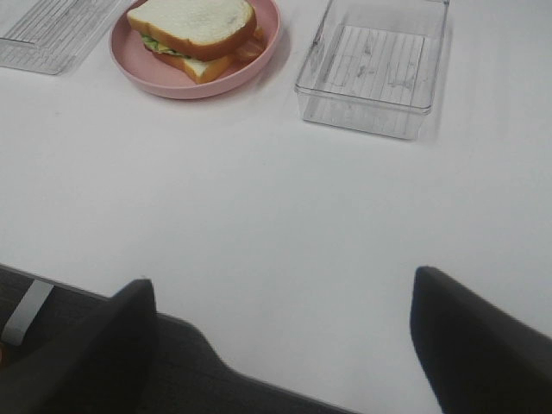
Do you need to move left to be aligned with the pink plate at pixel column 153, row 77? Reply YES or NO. YES.
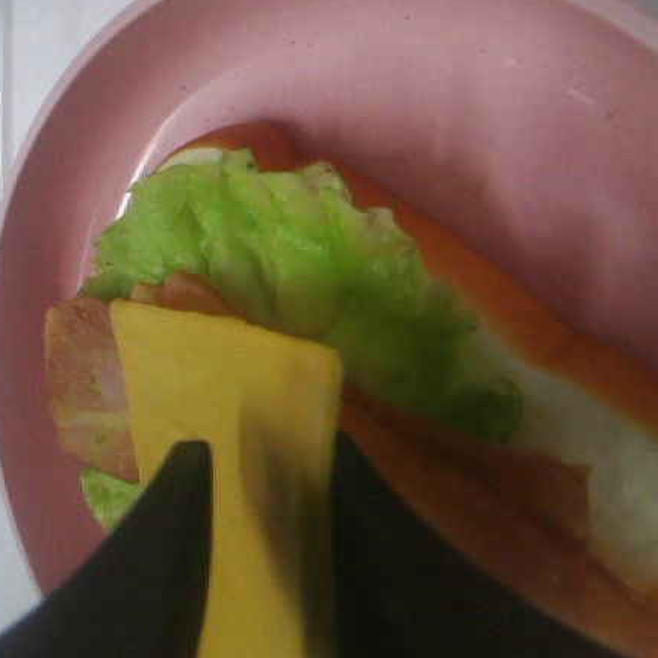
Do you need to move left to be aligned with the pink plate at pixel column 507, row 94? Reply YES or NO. NO.
